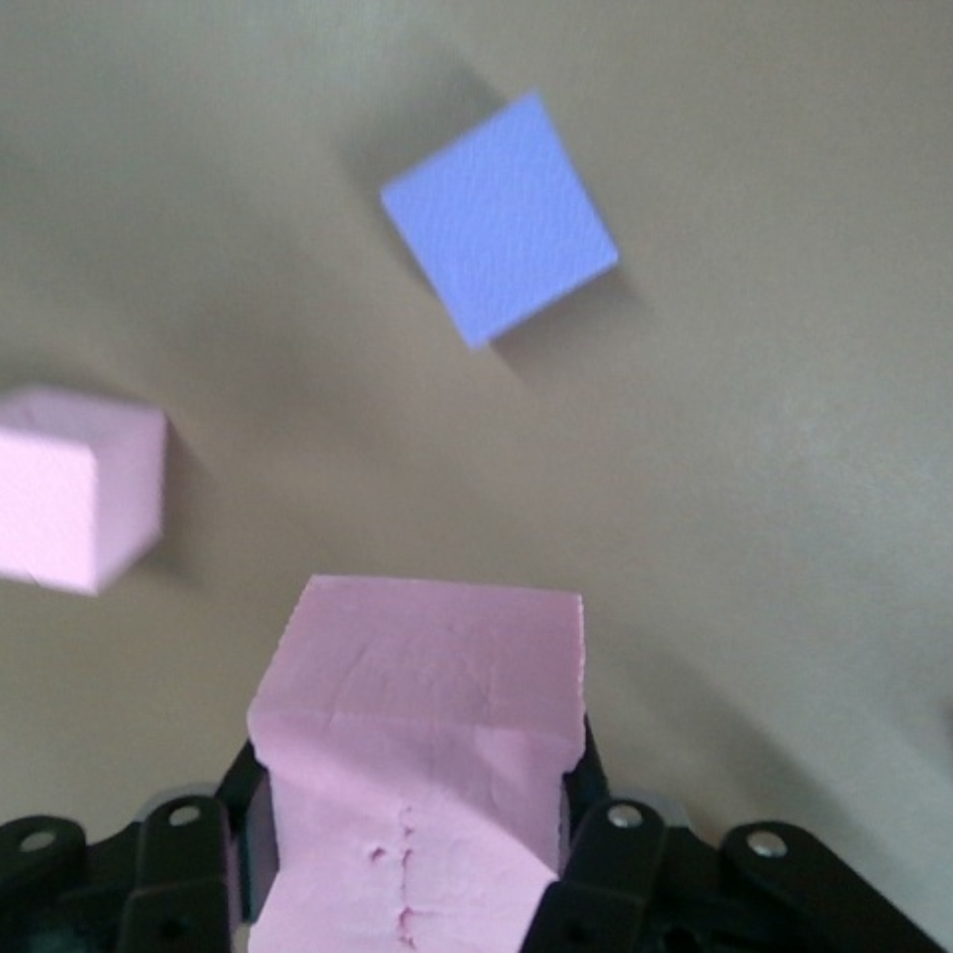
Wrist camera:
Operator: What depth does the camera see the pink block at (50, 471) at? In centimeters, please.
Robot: 29.3
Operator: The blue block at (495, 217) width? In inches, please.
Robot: 2.3
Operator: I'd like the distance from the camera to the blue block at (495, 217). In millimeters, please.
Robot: 257
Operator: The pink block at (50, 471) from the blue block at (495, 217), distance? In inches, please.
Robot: 7.6
